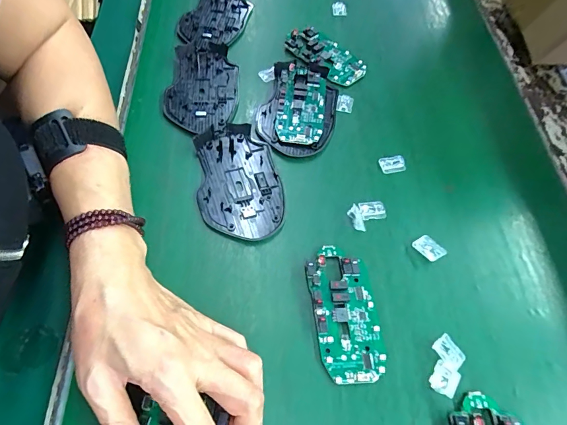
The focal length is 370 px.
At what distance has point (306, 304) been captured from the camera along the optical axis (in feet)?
0.940

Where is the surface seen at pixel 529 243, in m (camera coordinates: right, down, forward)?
(0.192, 0.025, 0.326)

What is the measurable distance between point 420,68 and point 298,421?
0.387m

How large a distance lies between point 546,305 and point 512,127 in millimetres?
168

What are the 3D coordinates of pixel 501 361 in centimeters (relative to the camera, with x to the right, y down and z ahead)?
(14.9, 10.4, 28.5)

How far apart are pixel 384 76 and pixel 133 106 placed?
281 mm

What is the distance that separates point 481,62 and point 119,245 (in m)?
0.418

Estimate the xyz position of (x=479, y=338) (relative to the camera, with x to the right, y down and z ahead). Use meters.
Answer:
(0.139, 0.091, 0.292)

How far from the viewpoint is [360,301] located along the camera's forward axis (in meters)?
0.291

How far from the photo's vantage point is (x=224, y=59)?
38.6cm

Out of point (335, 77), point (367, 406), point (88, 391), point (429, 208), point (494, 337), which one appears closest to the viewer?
point (88, 391)

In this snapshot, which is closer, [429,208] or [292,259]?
[292,259]

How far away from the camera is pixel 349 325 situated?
0.281 m

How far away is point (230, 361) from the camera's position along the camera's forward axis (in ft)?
0.751

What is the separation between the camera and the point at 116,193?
239mm

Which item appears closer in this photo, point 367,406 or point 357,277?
point 367,406

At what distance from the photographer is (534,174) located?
363 millimetres

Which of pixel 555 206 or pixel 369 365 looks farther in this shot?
pixel 555 206

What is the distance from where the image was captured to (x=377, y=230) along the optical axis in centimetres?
32.5

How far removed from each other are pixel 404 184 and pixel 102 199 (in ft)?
0.837

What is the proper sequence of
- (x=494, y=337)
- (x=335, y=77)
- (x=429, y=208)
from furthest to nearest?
(x=335, y=77), (x=429, y=208), (x=494, y=337)

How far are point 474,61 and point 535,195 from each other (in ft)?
0.549

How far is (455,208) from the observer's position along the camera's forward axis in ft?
1.122
